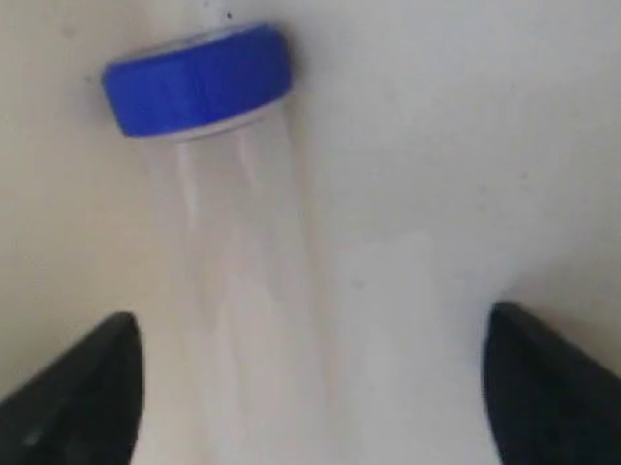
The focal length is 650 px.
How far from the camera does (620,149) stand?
0.331 feet

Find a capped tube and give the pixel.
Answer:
(232,276)

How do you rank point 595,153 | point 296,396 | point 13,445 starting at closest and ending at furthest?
point 13,445, point 595,153, point 296,396

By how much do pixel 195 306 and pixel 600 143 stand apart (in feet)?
0.282

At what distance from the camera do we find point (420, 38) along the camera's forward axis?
0.108 m

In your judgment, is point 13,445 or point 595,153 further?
point 595,153

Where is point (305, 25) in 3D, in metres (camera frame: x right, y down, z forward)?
(-0.001, -0.038, 0.115)

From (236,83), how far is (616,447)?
0.071 m

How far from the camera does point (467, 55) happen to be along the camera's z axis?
0.347 ft

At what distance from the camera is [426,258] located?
0.125m

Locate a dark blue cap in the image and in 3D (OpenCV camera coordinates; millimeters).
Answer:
(200, 80), at (-17, -24, 99)

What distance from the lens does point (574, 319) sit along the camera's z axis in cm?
11.5

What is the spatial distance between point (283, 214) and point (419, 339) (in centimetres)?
3.7

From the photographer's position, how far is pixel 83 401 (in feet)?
0.311

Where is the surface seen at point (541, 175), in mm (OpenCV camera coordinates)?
(39, -10, 108)

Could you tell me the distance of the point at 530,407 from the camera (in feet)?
0.331

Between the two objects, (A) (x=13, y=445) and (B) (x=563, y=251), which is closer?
(A) (x=13, y=445)

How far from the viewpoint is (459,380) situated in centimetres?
13.3

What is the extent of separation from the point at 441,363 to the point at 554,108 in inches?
2.23
